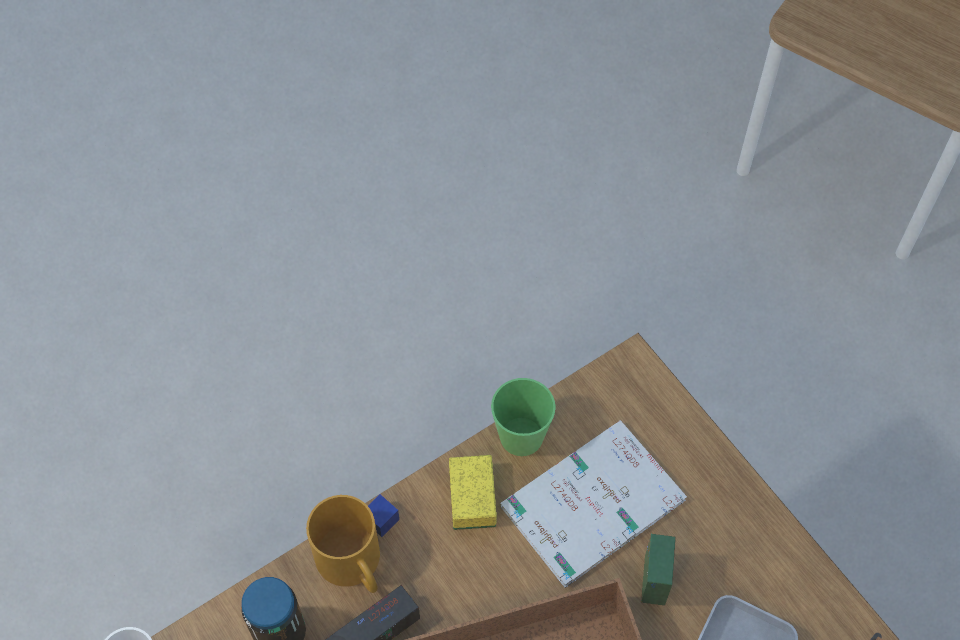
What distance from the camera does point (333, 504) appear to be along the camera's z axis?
6.020 feet

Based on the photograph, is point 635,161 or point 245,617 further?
point 635,161

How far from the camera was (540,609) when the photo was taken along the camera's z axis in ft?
5.896

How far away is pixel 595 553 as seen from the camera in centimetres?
187.5

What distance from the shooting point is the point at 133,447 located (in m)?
2.747

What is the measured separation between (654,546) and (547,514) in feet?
0.543

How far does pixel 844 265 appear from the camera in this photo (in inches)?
116.20

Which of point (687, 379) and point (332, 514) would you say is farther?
point (687, 379)

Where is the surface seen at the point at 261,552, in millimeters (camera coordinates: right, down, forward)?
(-408, 434, 2641)

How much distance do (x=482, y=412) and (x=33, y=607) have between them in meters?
0.912

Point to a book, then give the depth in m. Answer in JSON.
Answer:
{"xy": [592, 503], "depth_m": 1.911}

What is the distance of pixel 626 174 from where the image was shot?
3.067 m

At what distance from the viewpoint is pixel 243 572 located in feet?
8.602

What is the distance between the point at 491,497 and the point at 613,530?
169mm

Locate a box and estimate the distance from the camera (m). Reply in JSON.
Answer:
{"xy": [658, 569], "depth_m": 1.792}

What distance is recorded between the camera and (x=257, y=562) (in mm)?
2631

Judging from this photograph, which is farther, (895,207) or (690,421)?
(895,207)

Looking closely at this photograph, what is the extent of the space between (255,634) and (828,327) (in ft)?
5.075

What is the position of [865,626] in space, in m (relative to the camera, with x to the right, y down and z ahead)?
(0.501, 0.399, 1.840)
